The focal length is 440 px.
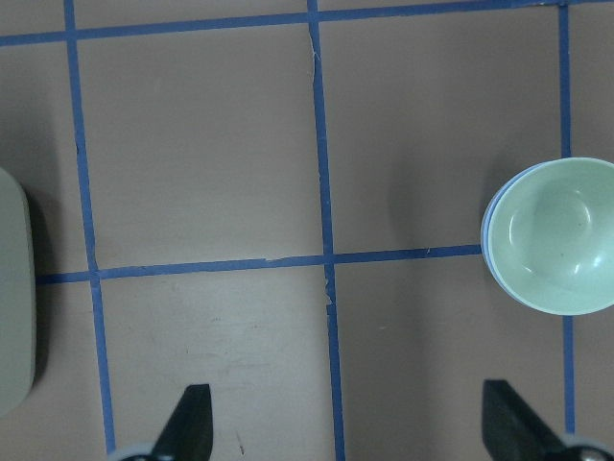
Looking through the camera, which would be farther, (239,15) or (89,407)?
(89,407)

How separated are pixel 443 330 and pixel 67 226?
15.73 inches

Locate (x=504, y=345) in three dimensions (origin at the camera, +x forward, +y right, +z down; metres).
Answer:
(0.459, 0.201, 0.116)

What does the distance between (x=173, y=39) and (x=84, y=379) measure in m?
0.360

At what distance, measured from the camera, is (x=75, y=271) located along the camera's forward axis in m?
0.457

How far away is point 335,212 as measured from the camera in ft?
1.477

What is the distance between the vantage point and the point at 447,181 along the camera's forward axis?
44.7 centimetres

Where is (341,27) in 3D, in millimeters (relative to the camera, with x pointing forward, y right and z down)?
(437, 31, -201)

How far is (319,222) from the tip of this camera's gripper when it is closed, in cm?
29.8

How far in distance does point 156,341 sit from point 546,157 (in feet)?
1.440

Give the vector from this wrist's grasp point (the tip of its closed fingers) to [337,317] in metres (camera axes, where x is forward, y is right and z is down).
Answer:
(0.297, 0.016, 0.030)

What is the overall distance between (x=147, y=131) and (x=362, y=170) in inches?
8.62

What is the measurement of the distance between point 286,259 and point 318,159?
10.6 centimetres

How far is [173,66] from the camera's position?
0.441 meters

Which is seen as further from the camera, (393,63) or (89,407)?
(89,407)

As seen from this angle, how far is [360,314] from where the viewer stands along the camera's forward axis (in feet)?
1.500

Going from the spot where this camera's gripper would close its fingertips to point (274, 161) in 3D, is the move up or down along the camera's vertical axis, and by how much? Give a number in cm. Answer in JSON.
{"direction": "up", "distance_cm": 12.8}

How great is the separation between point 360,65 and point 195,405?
0.386 m

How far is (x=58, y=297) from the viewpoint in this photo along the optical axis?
1.506ft

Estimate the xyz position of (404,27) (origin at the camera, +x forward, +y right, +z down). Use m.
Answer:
(0.436, 0.093, -0.201)

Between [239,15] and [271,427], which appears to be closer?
[239,15]

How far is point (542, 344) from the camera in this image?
45.9 cm

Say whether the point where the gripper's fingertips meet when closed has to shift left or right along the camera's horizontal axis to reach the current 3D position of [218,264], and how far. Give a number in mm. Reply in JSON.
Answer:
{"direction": "left", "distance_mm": 106}

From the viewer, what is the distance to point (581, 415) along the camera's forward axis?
461 mm

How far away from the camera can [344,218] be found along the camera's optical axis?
450 mm
